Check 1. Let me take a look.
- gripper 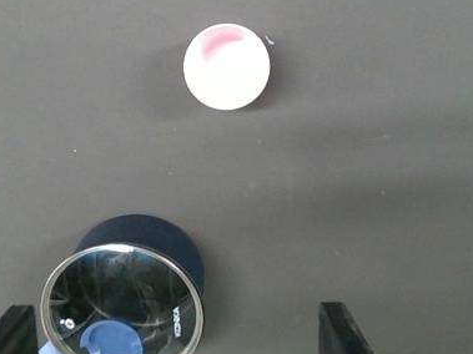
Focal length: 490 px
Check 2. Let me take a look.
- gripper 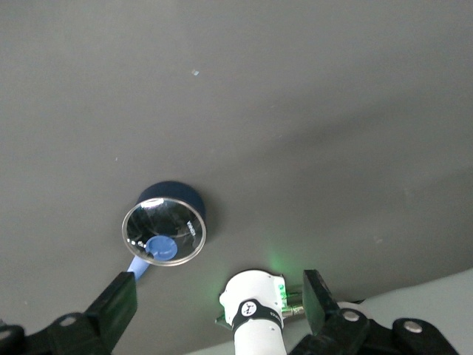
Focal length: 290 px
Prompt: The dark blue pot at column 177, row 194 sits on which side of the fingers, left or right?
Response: left

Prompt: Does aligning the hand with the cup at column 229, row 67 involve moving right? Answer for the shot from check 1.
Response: yep

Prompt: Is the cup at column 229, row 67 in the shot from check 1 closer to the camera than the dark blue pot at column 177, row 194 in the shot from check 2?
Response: yep

